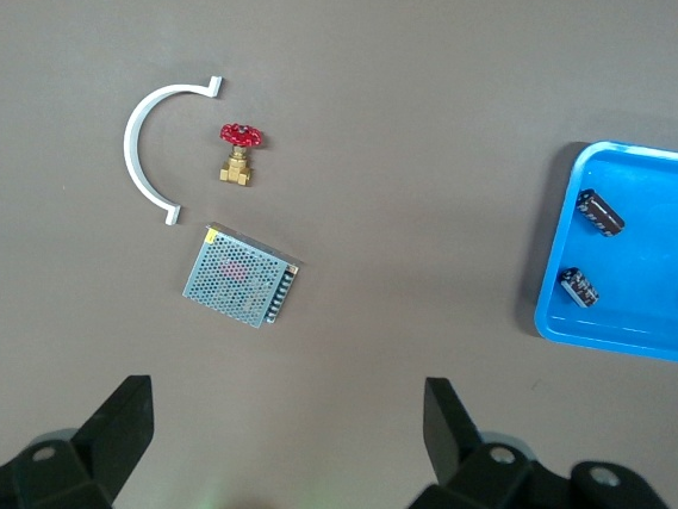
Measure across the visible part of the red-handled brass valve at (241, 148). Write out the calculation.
True span ≈ 7.3 cm
Edge pixels: (241, 125), (241, 184)
Span in the image = 184 - 125 = 59 px
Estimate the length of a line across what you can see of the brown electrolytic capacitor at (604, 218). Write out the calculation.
True span ≈ 6.9 cm
Edge pixels: (579, 193), (619, 233)
Span in the image = √((619 - 579)² + (233 - 193)²) = 57 px
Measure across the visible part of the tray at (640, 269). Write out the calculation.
True span ≈ 26.3 cm
Edge pixels: (612, 349), (644, 147)
Span in the image = √((644 - 612)² + (349 - 147)²) = 205 px
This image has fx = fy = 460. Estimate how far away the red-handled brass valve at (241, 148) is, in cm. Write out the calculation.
Depth = focal length · true span / span in the image = 460 · 7.3 / 59 = 56.9 cm
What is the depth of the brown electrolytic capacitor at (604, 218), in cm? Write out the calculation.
Depth = focal length · true span / span in the image = 460 · 6.9 / 57 = 55.7 cm
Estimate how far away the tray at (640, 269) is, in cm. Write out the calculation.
Depth = focal length · true span / span in the image = 460 · 26.3 / 205 = 59.0 cm
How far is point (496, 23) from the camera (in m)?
0.56
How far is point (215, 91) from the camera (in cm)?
57.5
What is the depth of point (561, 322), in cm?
62.1
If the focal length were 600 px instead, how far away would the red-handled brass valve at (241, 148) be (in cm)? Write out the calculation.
Depth = focal length · true span / span in the image = 600 · 7.3 / 59 = 74.2 cm
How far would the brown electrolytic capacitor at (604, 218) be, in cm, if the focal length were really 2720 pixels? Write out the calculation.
Depth = focal length · true span / span in the image = 2720 · 6.9 / 57 = 329.3 cm
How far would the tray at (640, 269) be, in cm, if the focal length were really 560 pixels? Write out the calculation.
Depth = focal length · true span / span in the image = 560 · 26.3 / 205 = 71.8 cm
